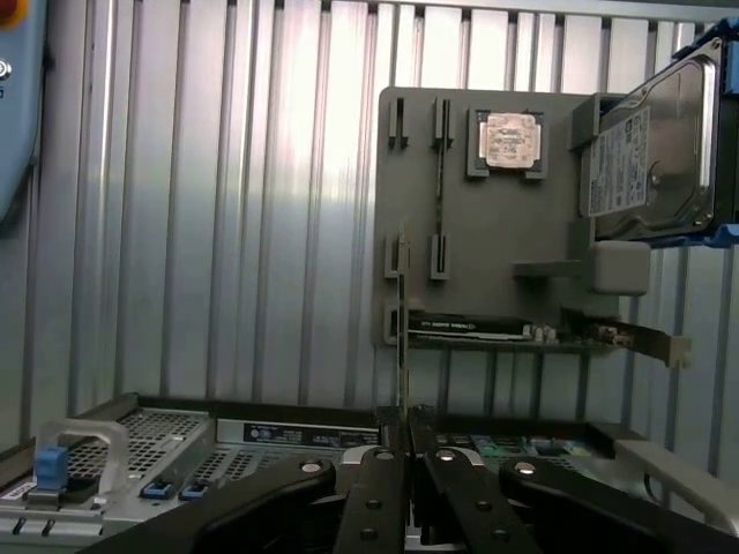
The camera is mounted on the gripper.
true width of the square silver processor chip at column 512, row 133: 0.043 metres
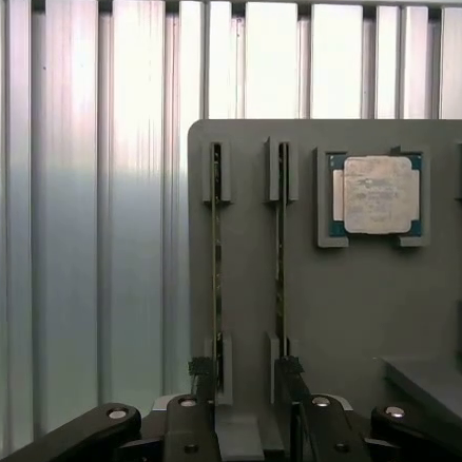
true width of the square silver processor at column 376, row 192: 0.048 metres
